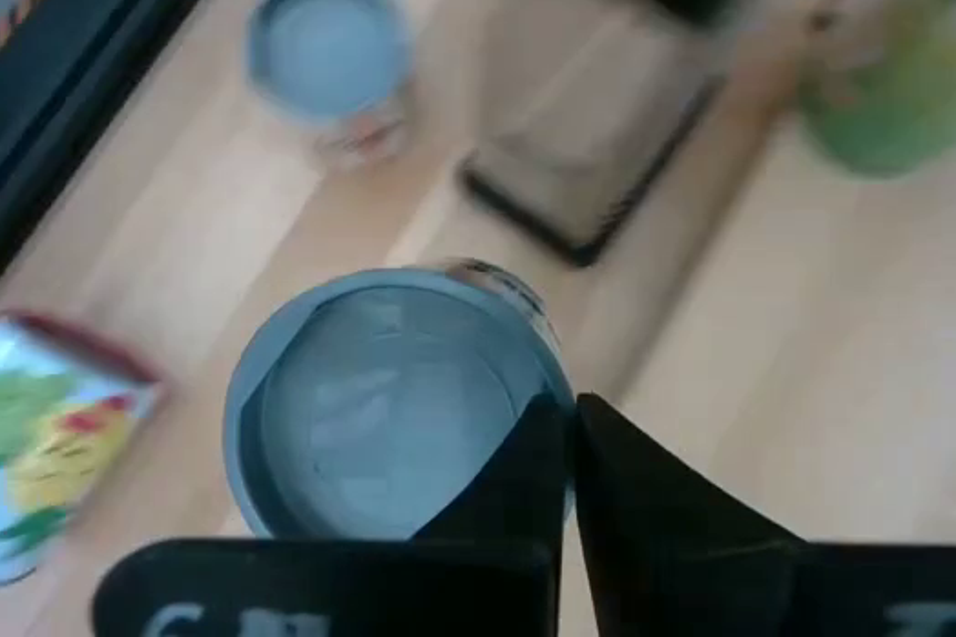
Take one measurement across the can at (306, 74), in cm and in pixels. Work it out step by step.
Actual size ≈ 6.1 cm
Edges: (250, 74), (407, 74)
Size in pixels = 407 − 250 = 157 px
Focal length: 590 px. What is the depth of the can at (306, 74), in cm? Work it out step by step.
Distance = focal length × actual size ÷ size in pixels = 590 × 6.1 ÷ 157 = 22.9 cm
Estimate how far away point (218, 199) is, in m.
0.276
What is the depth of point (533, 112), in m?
0.288
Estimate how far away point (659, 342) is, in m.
0.237
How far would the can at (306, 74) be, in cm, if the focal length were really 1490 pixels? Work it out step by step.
Distance = focal length × actual size ÷ size in pixels = 1490 × 6.1 ÷ 157 = 57.9 cm
